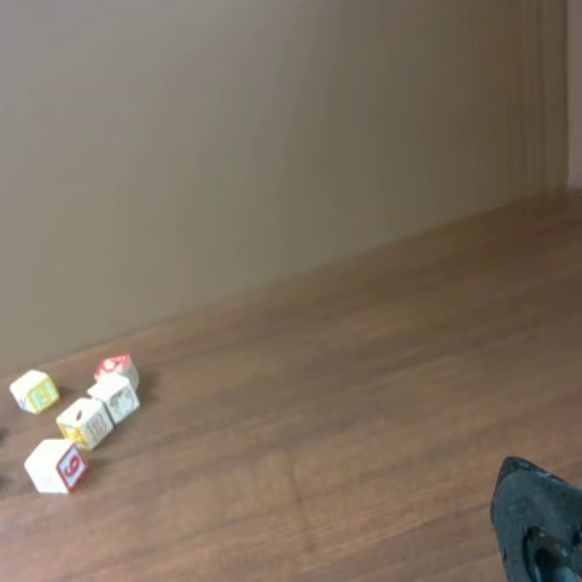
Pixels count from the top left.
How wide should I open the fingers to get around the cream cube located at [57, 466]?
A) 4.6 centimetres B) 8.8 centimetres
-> A
